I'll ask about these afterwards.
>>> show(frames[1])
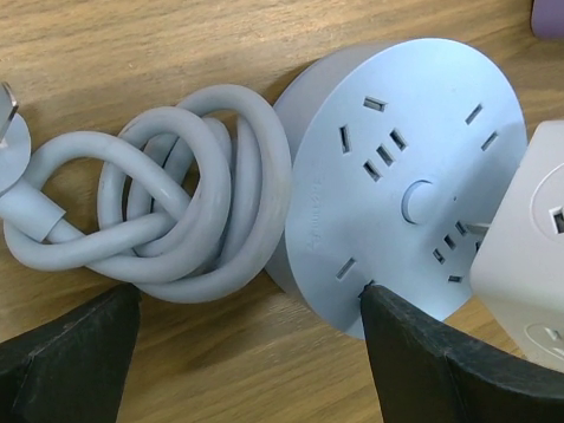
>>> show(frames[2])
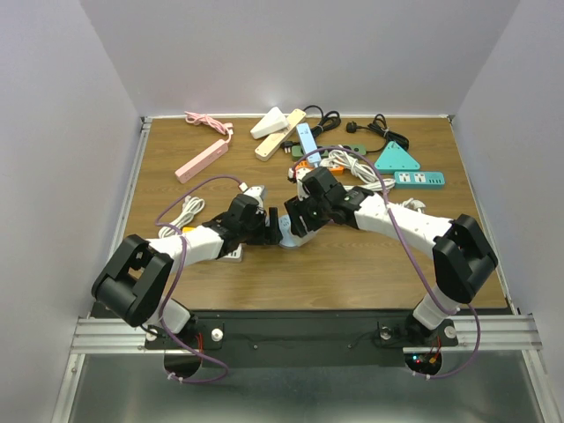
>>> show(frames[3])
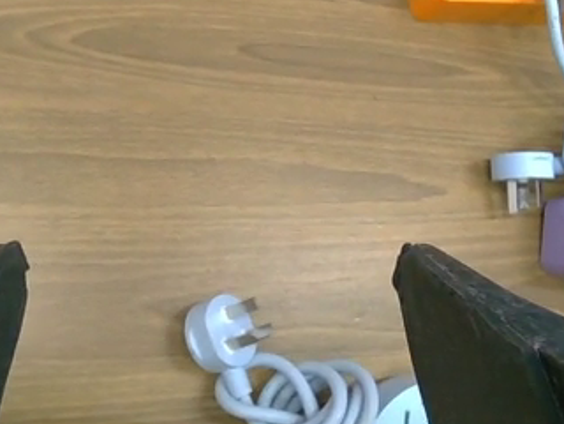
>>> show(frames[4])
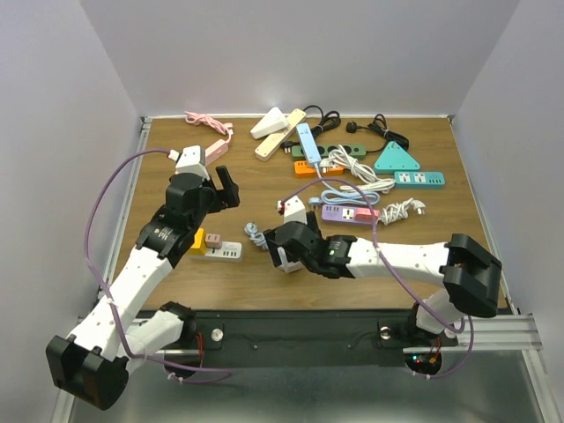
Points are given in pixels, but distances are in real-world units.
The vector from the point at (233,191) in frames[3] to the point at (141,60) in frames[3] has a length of 8.9 cm.
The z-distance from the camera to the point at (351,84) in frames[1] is 13.6 cm.
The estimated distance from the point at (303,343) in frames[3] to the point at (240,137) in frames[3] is 11.9 cm.
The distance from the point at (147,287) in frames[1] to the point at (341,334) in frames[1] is 9.4 cm.
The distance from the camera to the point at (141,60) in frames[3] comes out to 37.7 cm.
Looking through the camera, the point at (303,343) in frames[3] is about 37.9 cm away.
